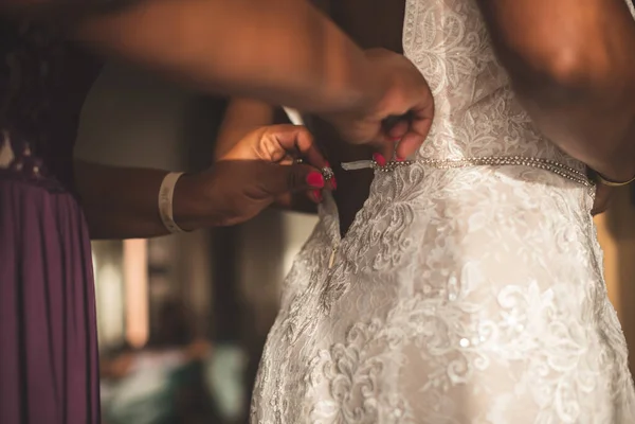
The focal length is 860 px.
The distance from the camera to the white wristband is 93.8 centimeters.
From the lens, the spot at pixel x=247, y=180 is about 93.0 centimeters away.
Between the spot at pixel x=265, y=35 and the spot at pixel x=179, y=252, the greater distance from the camera belongs to the spot at pixel x=179, y=252.
The spot at pixel x=69, y=360 appears at a camera distance of 74.4 centimeters.
